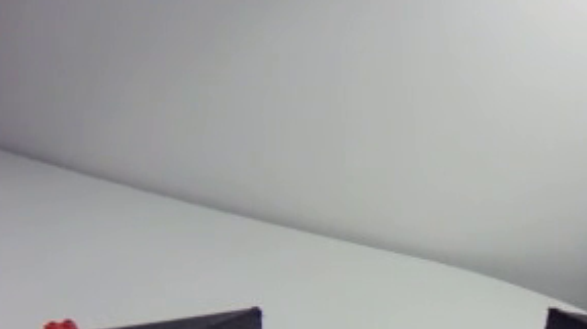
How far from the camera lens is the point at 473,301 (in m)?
0.606

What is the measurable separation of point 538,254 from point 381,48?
46.9cm

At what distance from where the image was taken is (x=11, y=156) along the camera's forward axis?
86.9 cm

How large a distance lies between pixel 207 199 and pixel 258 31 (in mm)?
308

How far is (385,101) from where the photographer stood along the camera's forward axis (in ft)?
2.505

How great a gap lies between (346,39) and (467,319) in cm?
48.3

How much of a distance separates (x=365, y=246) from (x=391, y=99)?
25.2cm

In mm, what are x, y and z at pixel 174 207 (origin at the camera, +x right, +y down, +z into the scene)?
(-206, 69, 782)

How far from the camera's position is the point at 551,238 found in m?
0.741

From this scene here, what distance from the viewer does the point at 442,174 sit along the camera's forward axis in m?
0.764

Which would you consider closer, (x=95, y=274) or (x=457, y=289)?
(x=95, y=274)

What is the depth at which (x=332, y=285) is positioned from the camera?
59.6cm

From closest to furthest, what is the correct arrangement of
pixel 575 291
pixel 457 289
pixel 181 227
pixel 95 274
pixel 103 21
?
pixel 95 274
pixel 457 289
pixel 181 227
pixel 575 291
pixel 103 21

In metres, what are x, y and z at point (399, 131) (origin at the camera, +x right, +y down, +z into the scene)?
(0.177, -0.056, 0.767)

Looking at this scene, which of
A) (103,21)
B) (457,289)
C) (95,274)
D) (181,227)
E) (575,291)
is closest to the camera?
(95,274)

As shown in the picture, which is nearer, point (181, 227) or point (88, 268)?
point (88, 268)

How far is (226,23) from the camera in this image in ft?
2.596

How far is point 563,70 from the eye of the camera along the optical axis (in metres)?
0.697

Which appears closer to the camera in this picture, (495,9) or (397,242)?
(495,9)

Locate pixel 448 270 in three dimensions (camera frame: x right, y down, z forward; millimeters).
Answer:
(251, 175, 717)

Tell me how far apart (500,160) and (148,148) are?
25.07 inches

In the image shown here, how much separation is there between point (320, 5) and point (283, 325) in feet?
1.728

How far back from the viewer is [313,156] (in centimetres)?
79.8
